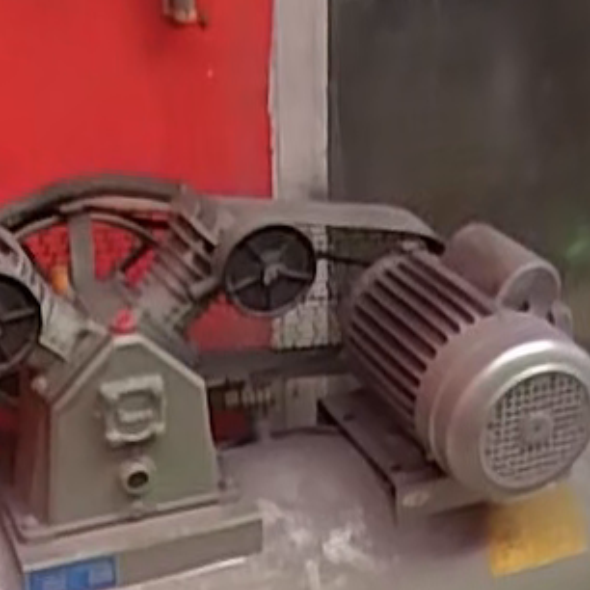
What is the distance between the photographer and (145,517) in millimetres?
1330

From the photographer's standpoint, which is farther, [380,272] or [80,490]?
[380,272]

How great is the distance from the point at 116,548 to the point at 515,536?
1.492 ft

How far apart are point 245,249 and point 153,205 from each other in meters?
0.178

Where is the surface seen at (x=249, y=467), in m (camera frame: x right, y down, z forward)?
(-0.051, 0.192, 1.438)

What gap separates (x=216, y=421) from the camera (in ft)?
5.116

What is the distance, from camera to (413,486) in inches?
57.11

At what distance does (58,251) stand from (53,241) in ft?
0.039

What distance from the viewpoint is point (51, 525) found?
4.328 feet

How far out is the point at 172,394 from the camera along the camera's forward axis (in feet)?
4.278

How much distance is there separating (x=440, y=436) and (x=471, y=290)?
16.2 cm

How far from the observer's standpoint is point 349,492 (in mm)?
1456

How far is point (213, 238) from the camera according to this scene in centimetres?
126.8

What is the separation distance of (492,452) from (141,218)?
0.446 m

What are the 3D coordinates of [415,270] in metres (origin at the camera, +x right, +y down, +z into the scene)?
(0.138, -0.027, 1.490)

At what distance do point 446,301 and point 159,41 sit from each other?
0.509 meters

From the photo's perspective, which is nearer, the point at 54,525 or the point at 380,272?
the point at 54,525

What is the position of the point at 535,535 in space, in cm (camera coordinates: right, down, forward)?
(27.6, 27.5, 146.7)

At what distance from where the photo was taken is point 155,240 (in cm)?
145.2

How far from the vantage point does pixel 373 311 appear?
1.498 m
